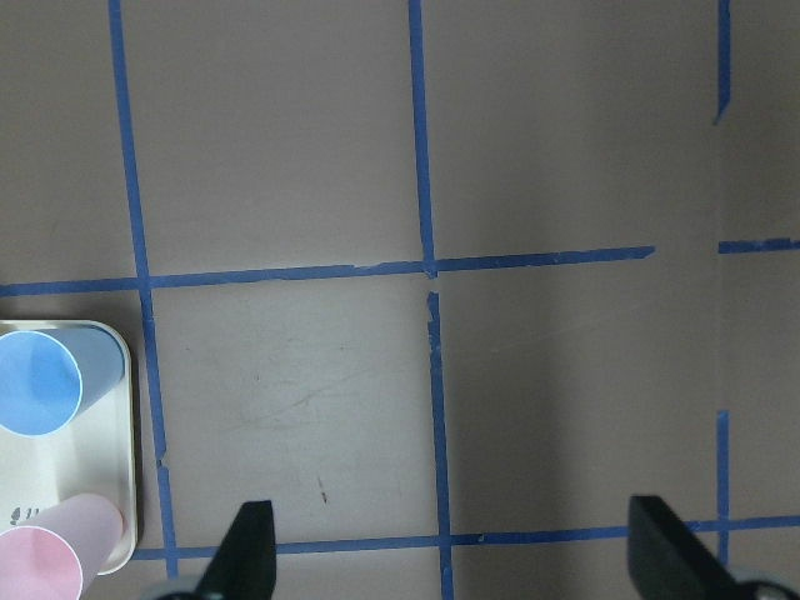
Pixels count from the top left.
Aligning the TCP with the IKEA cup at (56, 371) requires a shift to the left.
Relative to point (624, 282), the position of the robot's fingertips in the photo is lower.
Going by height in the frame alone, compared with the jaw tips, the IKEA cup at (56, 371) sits higher.
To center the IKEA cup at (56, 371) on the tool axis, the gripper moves 29.9 centimetres left and 3.3 centimetres down.
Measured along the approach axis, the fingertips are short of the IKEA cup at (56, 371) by 31.4 centimetres.
